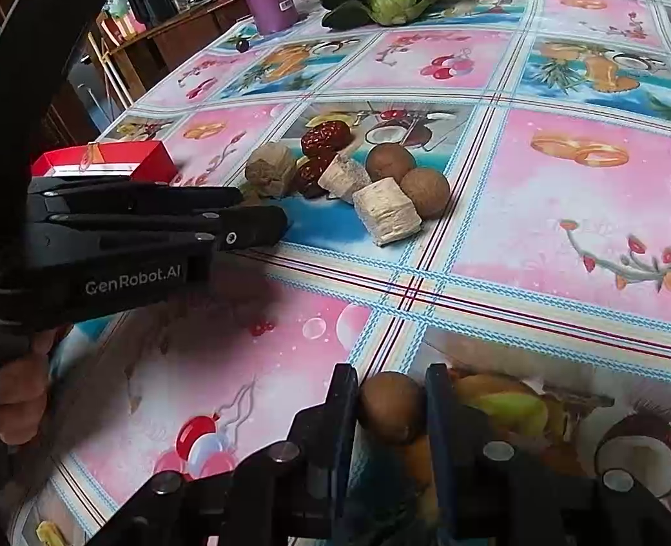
Q: Determine the distance from pixel [211, 38] to pixel [443, 56]. (in cm)
A: around 142.2 cm
Q: Find how much deeper pixel [461, 272] is than pixel [512, 456] in this image. (in cm)
A: around 8.0 cm
Q: Tell me the distance from the viewpoint to pixel [211, 38]. (in cm)
A: around 133.1 cm
Q: Tell me the distance between pixel [461, 272] and pixel [512, 456]. (in cm)
A: around 9.0 cm
Q: depth from camera for pixel [443, 56]
(in cm)
A: around 28.2 cm
Q: Which one is farther, camera-wise: pixel [615, 4] or pixel [629, 238]?
A: pixel [615, 4]
Q: How far off is pixel [166, 12] from whoever took this picture (cm)?
A: around 139.0 cm
